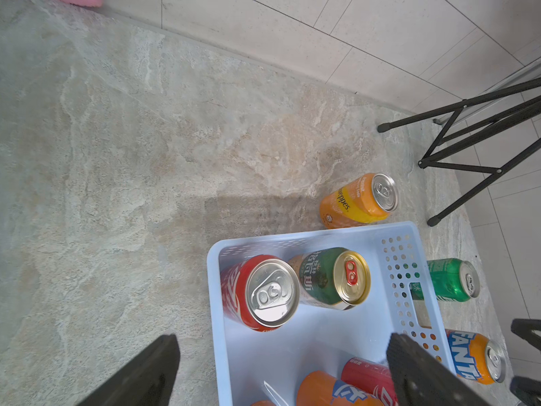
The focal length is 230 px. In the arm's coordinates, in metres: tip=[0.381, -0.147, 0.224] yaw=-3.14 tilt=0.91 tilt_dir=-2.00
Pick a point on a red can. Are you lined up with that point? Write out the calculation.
Red can: pixel (261, 291)
Going straight down, the gripper lands at: (216, 318)
Error right in the image ≈ 0.028 m
Error up in the image ≈ 0.021 m
Image right, in the arm's axes = (cos(yaw), sin(yaw)) = (cos(-3.14), sin(-3.14)) = (-1.000, -0.002)
Image up, in the arm's axes = (-sin(yaw), cos(yaw)) = (0.002, -1.000)
Move = error right × image right + error up × image up = 0.028 × (-1.000, -0.002) + 0.021 × (0.002, -1.000) = (-0.028, -0.021) m
New position = tip + move = (0.381, -0.147) + (-0.028, -0.021) = (0.353, -0.168) m
Distance to move = √((-0.028)² + (-0.021)²) = 0.035 m
Lined up (within 0.02 m)? 0.035 ≥ 0.02, so no
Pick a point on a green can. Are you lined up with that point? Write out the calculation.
Green can: pixel (333, 271)
Going straight down, the gripper lands at: (216, 318)
Error right in the image ≈ 0.107 m
Error up in the image ≈ 0.040 m
Image right, in the arm's axes = (cos(yaw), sin(yaw)) = (cos(-3.14), sin(-3.14)) = (-1.000, -0.002)
Image up, in the arm's axes = (-sin(yaw), cos(yaw)) = (0.002, -1.000)
Move = error right × image right + error up × image up = 0.107 × (-1.000, -0.002) + 0.040 × (0.002, -1.000) = (-0.107, -0.040) m
New position = tip + move = (0.381, -0.147) + (-0.107, -0.040) = (0.274, -0.187) m
Distance to move = √((-0.107)² + (-0.040)²) = 0.114 m
Lined up (within 0.02 m)? 0.114 ≥ 0.02, so no
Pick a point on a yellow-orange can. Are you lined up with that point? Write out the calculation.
Yellow-orange can: pixel (362, 203)
Going straight down, the gripper lands at: (216, 318)
Error right in the image ≈ 0.176 m
Error up in the image ≈ 0.127 m
Image right, in the arm's axes = (cos(yaw), sin(yaw)) = (cos(-3.14), sin(-3.14)) = (-1.000, -0.002)
Image up, in the arm's axes = (-sin(yaw), cos(yaw)) = (0.002, -1.000)
Move = error right × image right + error up × image up = 0.176 × (-1.000, -0.002) + 0.127 × (0.002, -1.000) = (-0.176, -0.127) m
New position = tip + move = (0.381, -0.147) + (-0.176, -0.127) = (0.205, -0.274) m
Distance to move = √((-0.176)² + (-0.127)²) = 0.217 m
Lined up (within 0.02 m)? 0.217 ≥ 0.02, so no
